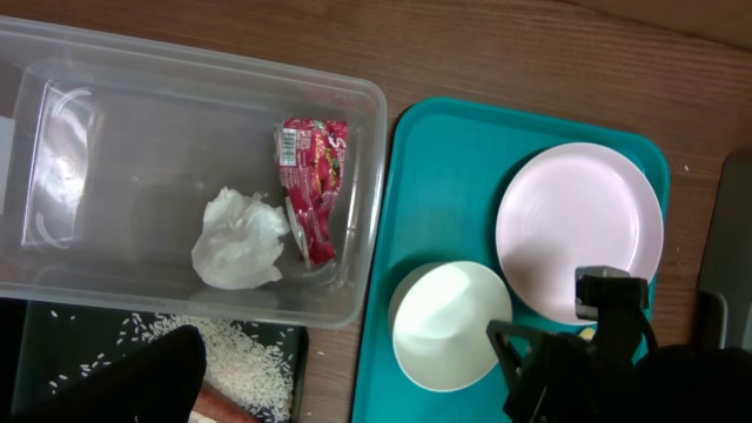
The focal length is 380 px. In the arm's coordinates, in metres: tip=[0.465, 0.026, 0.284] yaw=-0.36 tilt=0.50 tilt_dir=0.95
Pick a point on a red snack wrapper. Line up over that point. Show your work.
Red snack wrapper: pixel (311, 140)
Where the gripper would land: (336, 256)
Error right in the image ~ -0.024 m
Error up in the image ~ 0.106 m
Image right, in the arm's axes = (cos(yaw), sin(yaw)) = (cos(-0.36), sin(-0.36)) = (0.936, -0.352)
Image up, in the arm's axes = (-sin(yaw), cos(yaw)) = (0.352, 0.936)
Move = error right * image right + error up * image up = -0.024 * (0.936, -0.352) + 0.106 * (0.352, 0.936) = (0.015, 0.108) m
Goal = tip + move = (0.465, 0.026) + (0.015, 0.108) = (0.480, 0.134) m
Distance to move = sqrt(0.015**2 + 0.108**2) = 0.109 m
Lined up already (within 0.02 m)? 0.109 >= 0.02, so no
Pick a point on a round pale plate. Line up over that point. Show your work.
Round pale plate: pixel (581, 219)
Where the gripper would land: (336, 256)
Error right in the image ~ 0.263 m
Error up in the image ~ 0.036 m
Image right, in the arm's axes = (cos(yaw), sin(yaw)) = (cos(-0.36), sin(-0.36)) = (0.936, -0.352)
Image up, in the arm's axes = (-sin(yaw), cos(yaw)) = (0.352, 0.936)
Move = error right * image right + error up * image up = 0.263 * (0.936, -0.352) + 0.036 * (0.352, 0.936) = (0.259, -0.059) m
Goal = tip + move = (0.465, 0.026) + (0.259, -0.059) = (0.724, -0.033) m
Distance to move = sqrt(0.259**2 + (-0.059)**2) = 0.266 m
Lined up already (within 0.02 m)? 0.266 >= 0.02, so no
